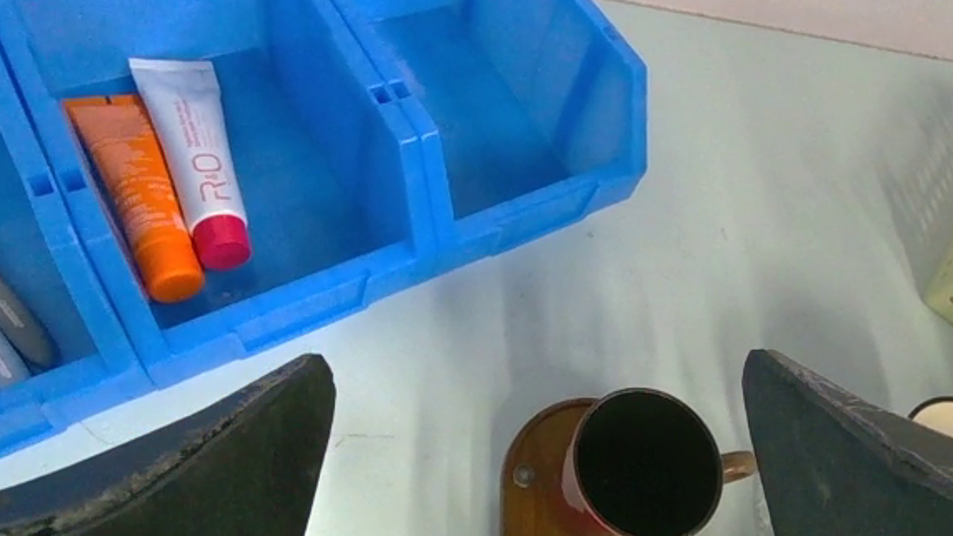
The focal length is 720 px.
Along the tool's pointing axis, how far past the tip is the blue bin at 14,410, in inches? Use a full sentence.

Ignoring sideways offset, the blue bin at 14,410 is ahead of the fingertips along the approach axis by 2.9 inches.

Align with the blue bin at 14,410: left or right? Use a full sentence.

The blue bin at 14,410 is positioned to the gripper's left.

